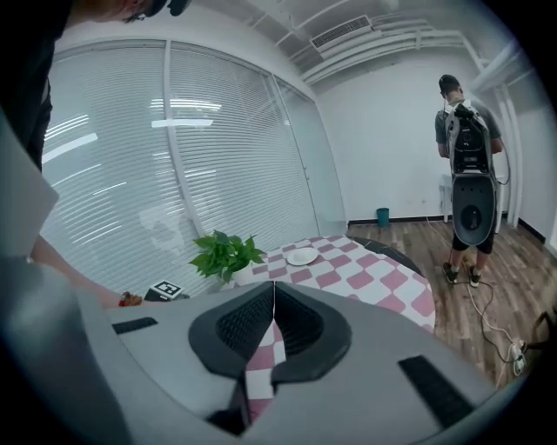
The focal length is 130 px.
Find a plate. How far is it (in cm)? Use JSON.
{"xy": [300, 257], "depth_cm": 61.5}
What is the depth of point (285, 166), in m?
1.041
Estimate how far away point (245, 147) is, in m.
0.778
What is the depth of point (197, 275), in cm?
54.1
